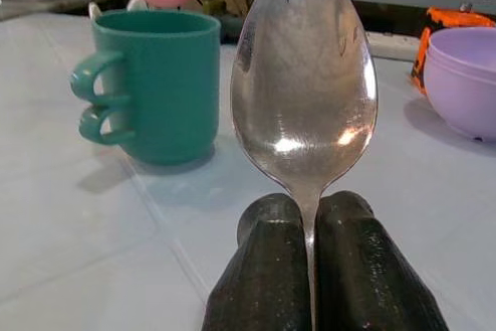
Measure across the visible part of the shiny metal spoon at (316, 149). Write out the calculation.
Physical size ≈ 3.4 cm
Endpoints: (245, 149), (363, 149)
Size in the image = 363 − 245 = 118 px
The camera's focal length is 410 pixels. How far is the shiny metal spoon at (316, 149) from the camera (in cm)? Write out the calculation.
Depth = focal length × physical size ÷ size in the image = 410 × 3.4 ÷ 118 = 11.8 cm
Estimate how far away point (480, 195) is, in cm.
29.2
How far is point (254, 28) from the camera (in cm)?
11.5
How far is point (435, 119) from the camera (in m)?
0.402
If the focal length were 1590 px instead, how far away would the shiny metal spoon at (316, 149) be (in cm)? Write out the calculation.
Depth = focal length × physical size ÷ size in the image = 1590 × 3.4 ÷ 118 = 45.8 cm
